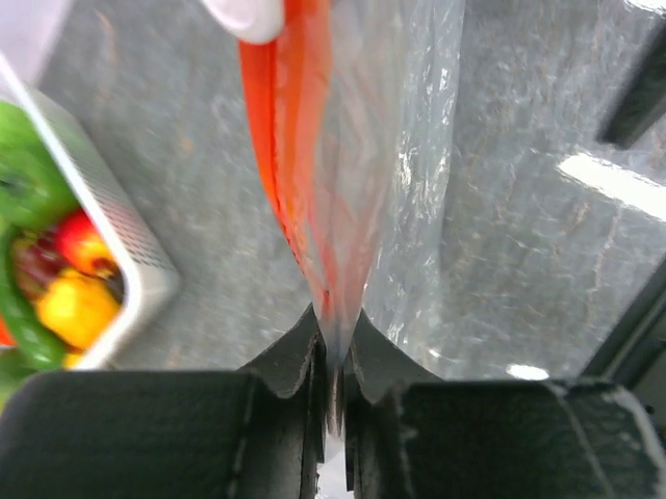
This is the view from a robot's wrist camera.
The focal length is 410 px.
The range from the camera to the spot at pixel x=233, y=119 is 42.8 centimeters.
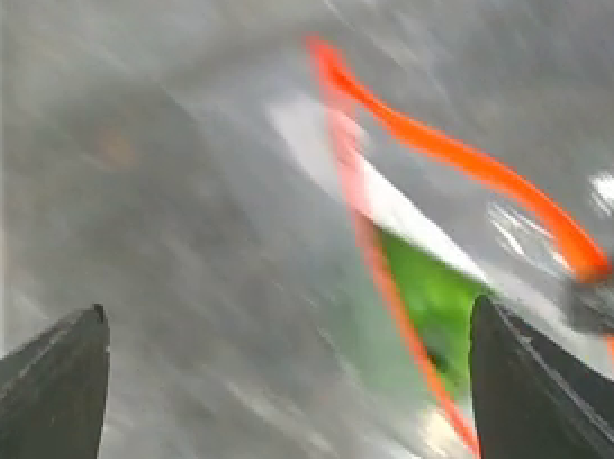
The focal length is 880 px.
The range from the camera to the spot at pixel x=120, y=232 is 46.4 centimeters.
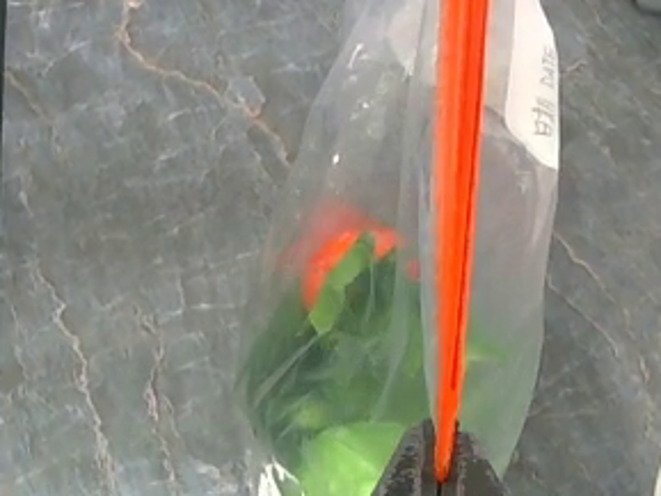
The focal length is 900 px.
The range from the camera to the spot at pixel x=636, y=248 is 46.1 centimeters.
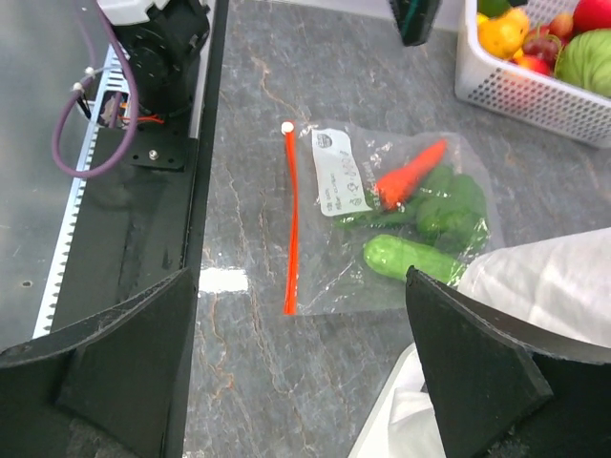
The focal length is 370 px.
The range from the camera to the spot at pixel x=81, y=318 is 36.5 centimeters.
